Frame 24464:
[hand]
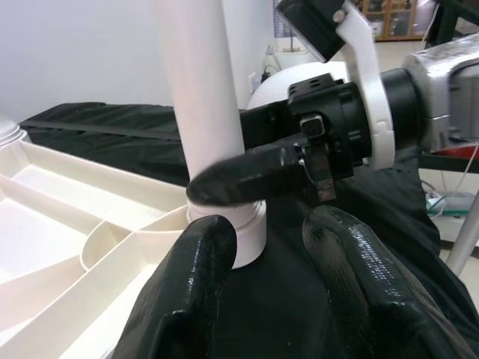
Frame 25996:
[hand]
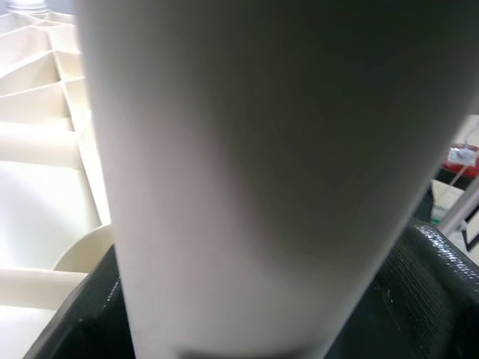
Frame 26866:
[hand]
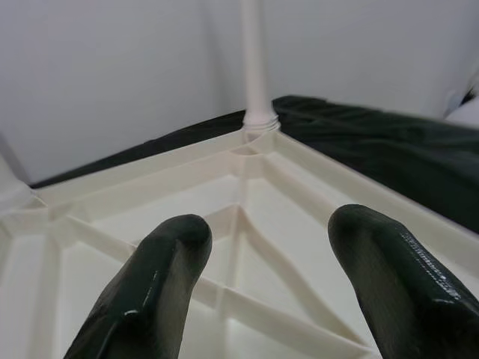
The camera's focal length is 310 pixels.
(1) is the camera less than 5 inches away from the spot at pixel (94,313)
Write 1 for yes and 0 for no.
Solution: 1
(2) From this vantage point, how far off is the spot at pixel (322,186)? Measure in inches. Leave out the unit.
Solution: 10.7
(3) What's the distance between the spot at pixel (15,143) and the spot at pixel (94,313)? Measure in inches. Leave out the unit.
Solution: 18.4
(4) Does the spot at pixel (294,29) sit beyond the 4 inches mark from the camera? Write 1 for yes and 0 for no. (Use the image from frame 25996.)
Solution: 0
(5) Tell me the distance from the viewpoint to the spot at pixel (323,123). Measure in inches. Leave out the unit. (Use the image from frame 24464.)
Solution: 6.0
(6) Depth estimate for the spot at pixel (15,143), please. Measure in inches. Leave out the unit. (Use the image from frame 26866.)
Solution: 16.6
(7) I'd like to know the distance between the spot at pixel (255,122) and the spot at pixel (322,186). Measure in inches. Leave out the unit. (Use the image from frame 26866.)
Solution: 5.9
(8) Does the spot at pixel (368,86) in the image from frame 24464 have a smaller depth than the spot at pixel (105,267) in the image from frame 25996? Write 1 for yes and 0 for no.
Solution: 0
